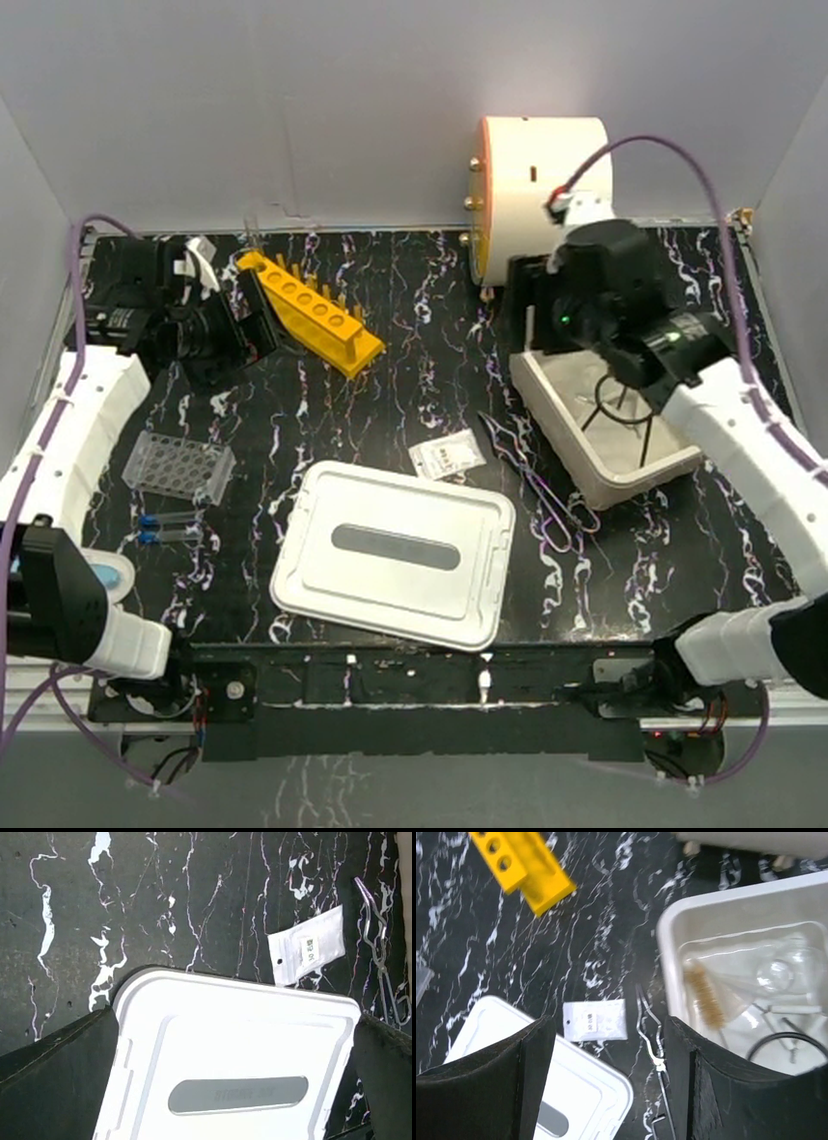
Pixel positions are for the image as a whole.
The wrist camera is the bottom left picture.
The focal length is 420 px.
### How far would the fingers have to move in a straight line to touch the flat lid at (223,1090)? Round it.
approx 10in

